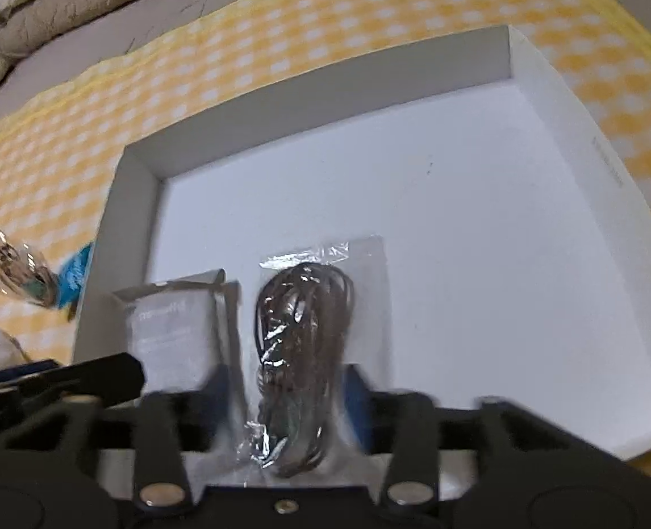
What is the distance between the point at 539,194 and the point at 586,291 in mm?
68

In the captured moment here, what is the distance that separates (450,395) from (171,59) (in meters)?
0.494

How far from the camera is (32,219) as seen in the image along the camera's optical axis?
0.400m

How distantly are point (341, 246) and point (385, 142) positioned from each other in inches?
3.44

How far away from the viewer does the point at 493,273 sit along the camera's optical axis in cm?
22.1

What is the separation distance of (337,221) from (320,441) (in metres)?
0.134

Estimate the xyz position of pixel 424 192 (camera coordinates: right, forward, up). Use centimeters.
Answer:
(6.2, 25.8, 4.5)

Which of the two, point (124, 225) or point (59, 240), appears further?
point (59, 240)

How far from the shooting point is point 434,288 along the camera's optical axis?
0.227 meters

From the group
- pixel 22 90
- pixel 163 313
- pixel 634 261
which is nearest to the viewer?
pixel 634 261

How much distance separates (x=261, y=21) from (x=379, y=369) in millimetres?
419

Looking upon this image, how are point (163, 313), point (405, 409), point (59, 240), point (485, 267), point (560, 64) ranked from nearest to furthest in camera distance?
point (405, 409), point (485, 267), point (163, 313), point (560, 64), point (59, 240)

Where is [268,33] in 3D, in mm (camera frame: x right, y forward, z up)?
(-59, 417, 259)

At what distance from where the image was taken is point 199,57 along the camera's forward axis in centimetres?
44.3

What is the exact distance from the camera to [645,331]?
0.556 ft

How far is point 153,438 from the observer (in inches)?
2.65

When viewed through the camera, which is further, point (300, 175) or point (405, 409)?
point (300, 175)

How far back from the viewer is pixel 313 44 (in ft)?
1.246

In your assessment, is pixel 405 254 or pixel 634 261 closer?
pixel 634 261

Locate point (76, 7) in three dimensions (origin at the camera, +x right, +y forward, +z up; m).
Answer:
(-0.516, 0.658, 0.555)

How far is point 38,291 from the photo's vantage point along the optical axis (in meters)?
0.316

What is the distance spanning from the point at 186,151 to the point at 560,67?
1.042 feet

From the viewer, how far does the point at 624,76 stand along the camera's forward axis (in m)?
0.254
